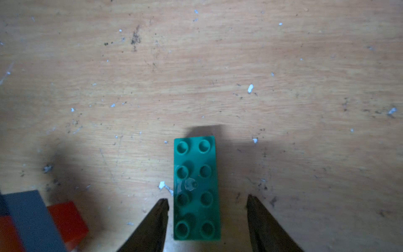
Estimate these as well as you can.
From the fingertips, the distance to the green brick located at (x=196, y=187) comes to 1.6 centimetres.
